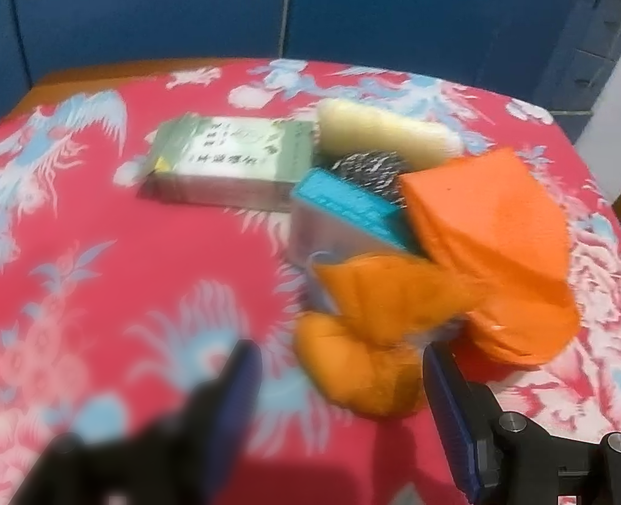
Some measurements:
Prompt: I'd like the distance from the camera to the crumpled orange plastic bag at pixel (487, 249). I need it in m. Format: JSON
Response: {"answer_m": 0.126}

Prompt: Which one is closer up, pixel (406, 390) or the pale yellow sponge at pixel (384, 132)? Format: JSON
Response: {"answer": "pixel (406, 390)"}

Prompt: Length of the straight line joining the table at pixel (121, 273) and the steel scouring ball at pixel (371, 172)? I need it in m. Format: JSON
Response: {"answer_m": 0.141}

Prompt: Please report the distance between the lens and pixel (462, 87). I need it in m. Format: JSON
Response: {"answer_m": 0.343}

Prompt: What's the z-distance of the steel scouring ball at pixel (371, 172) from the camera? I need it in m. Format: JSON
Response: {"answer_m": 0.191}

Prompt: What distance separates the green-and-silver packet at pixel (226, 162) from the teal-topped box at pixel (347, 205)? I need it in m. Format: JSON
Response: {"answer_m": 0.082}

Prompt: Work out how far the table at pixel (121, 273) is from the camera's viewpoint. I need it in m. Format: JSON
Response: {"answer_m": 0.180}

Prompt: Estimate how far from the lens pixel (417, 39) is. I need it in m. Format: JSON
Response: {"answer_m": 0.595}

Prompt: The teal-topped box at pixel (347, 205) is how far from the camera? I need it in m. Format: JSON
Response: {"answer_m": 0.151}

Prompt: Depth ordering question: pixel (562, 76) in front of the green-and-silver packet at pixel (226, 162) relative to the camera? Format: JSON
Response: {"answer": false}

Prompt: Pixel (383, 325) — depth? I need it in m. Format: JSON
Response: {"answer_m": 0.132}

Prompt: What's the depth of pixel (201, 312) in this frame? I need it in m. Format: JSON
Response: {"answer_m": 0.172}

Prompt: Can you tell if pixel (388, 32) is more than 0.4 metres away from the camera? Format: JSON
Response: {"answer": true}

